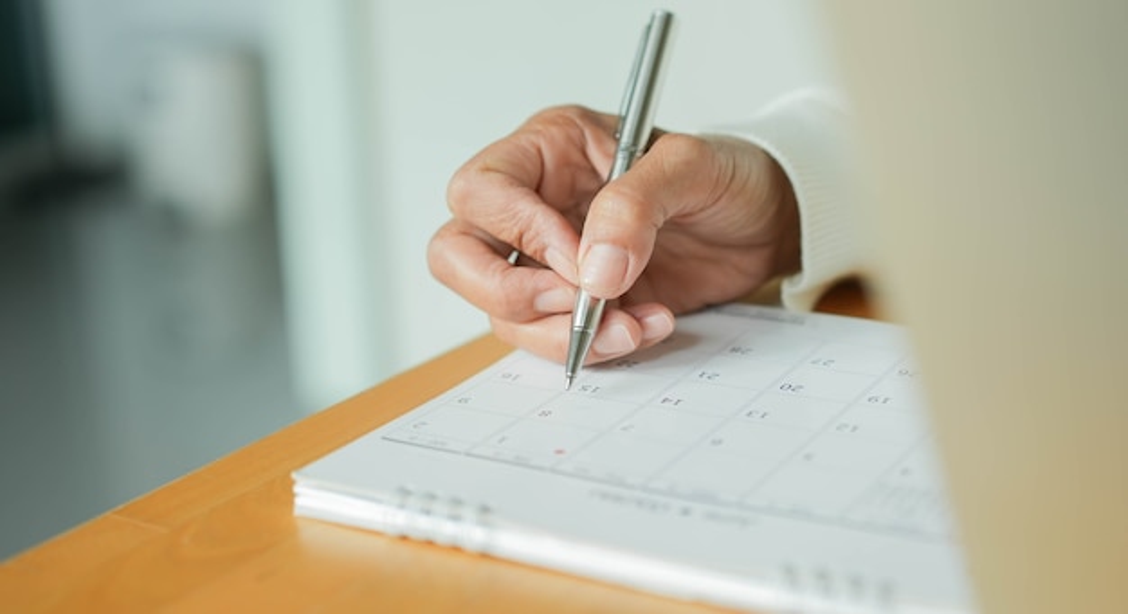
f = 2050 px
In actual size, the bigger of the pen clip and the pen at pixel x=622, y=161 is the pen.
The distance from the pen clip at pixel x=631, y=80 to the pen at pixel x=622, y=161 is 3.1 cm.
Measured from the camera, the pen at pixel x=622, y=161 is 67.1 cm away.
